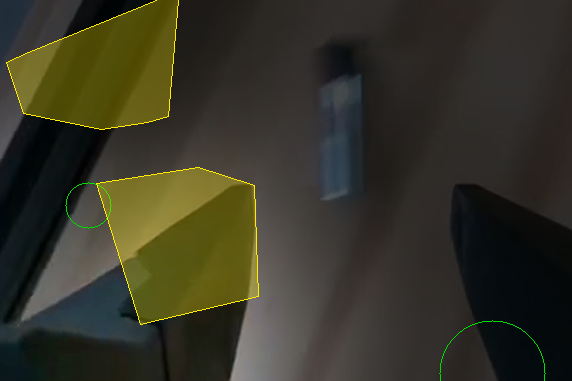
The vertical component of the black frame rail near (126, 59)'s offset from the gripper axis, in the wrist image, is 1.3 cm up.
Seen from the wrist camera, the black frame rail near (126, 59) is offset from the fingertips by 6.7 cm left.
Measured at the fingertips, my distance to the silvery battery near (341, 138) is 7.2 cm.
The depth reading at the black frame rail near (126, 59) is 17.1 cm.
